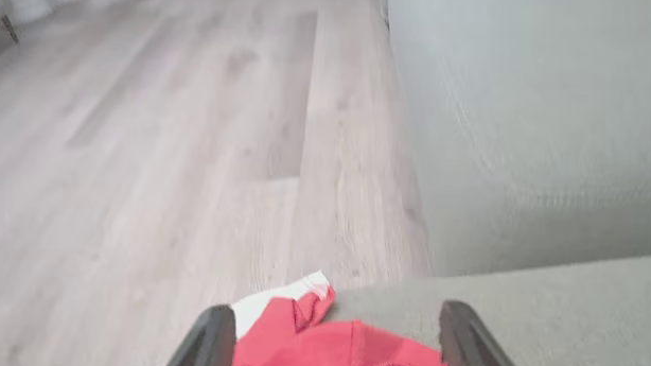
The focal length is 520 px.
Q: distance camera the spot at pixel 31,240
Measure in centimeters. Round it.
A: 119 centimeters
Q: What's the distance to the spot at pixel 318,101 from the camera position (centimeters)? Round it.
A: 154 centimeters
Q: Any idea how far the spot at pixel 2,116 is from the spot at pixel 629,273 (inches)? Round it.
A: 83 inches
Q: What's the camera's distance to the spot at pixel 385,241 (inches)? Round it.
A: 38 inches
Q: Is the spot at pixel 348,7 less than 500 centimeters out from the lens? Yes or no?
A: yes
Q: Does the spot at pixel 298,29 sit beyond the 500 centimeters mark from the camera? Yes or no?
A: no
